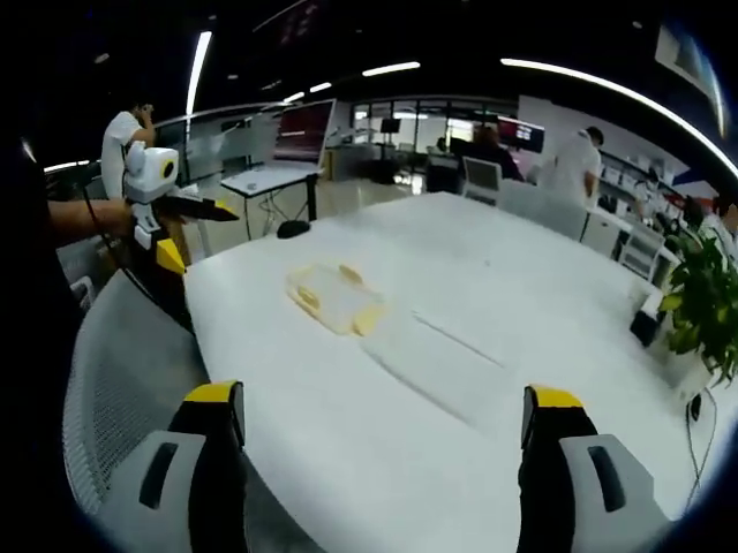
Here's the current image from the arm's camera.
<question>Which one is more in the foreground, the container at (x=334, y=296) or point (x=427, y=470)?</question>
<answer>point (x=427, y=470)</answer>
<question>how far is it point (x=486, y=463) to the container at (x=334, y=296)
I need it in centimetres. Number only.</question>
<answer>34.4</answer>
<question>Need depth of point (x=549, y=236) from the camera. I need it in centimetres. Number only.</question>
<answer>77.9</answer>
<question>Could you figure out which of point (x=353, y=120) and point (x=486, y=463) is farther away?</question>
<answer>point (x=353, y=120)</answer>
<question>Find the distance between point (x=512, y=213) and the camera. I need it in centimetres. Number only.</question>
<answer>98.4</answer>
<question>Work out how far point (x=512, y=213) is from point (x=353, y=120). I need it in centimetres. Number only.</question>
<answer>562.8</answer>
<question>How far away from the viewer does point (x=495, y=388) sit? I need it in centimetres. Number only.</question>
<answer>27.0</answer>
<question>How far does point (x=431, y=455) lie from the point of view of this shot? I need it in centimetres. Number only.</question>
<answer>20.2</answer>
